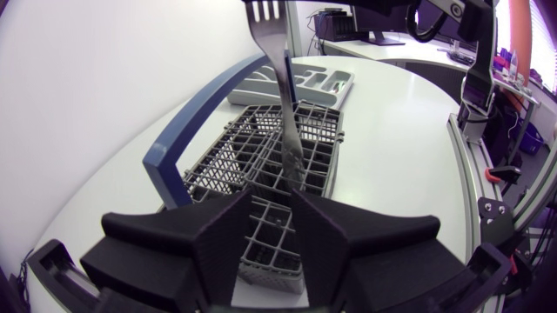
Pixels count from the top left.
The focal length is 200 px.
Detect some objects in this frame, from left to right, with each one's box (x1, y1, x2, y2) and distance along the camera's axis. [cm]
gray cutlery tray: [227, 63, 354, 110]; 56.2 cm
computer monitor: [352, 6, 406, 46]; 98.0 cm

